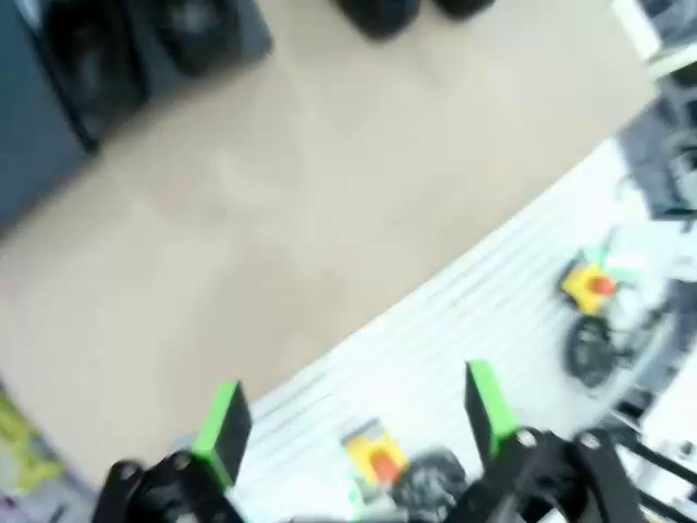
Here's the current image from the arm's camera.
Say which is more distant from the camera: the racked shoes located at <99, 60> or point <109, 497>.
the racked shoes located at <99, 60>

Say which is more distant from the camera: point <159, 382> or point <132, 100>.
point <159, 382>

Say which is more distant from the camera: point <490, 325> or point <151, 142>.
point <490, 325>

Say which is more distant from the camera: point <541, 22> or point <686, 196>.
point <686, 196>

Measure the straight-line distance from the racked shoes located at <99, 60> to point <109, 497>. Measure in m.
0.309 m

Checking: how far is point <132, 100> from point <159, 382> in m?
0.308 m

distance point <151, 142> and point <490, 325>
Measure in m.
0.598 m

